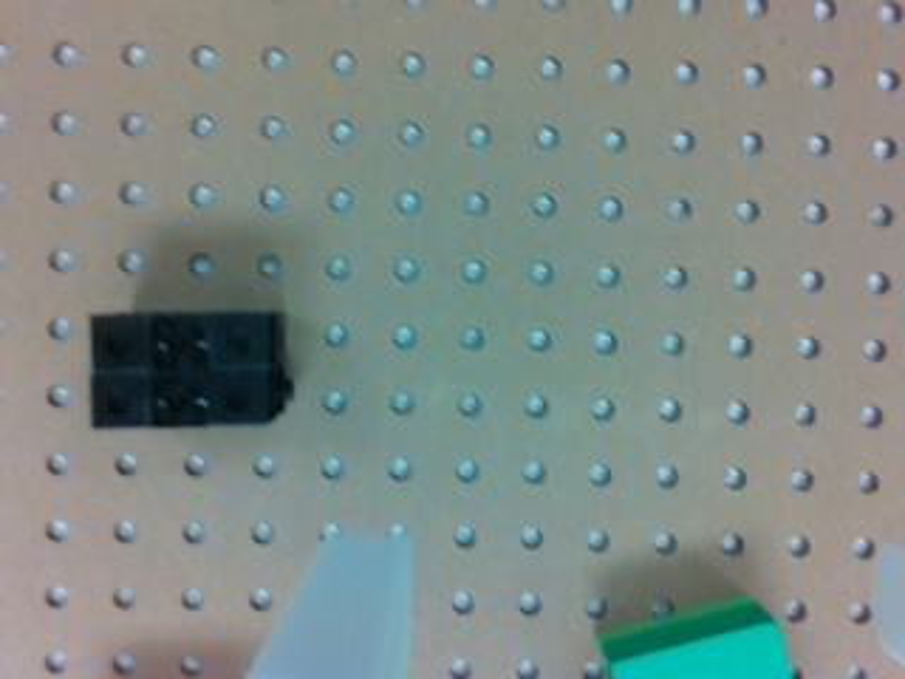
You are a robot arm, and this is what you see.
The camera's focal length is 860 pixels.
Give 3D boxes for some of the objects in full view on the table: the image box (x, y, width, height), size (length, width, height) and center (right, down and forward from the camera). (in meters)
black plastic block: [93, 311, 198, 116], [0.060, 0.037, 0.039], [-0.088, 0.010, 0.306] m

